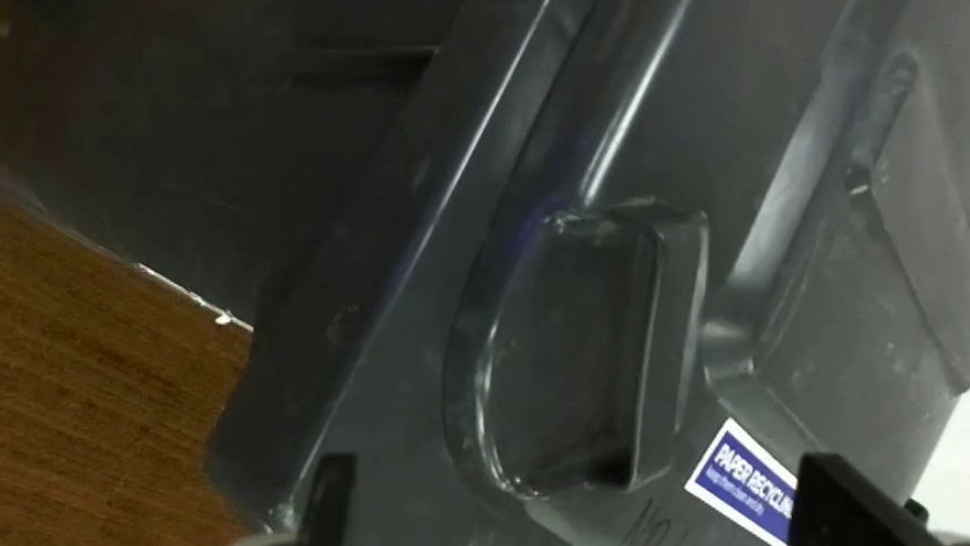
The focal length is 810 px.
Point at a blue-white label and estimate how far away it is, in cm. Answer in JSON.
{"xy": [740, 481], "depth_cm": 35.8}
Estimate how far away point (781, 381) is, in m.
0.32
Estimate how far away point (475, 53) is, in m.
0.27
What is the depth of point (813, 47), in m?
0.29
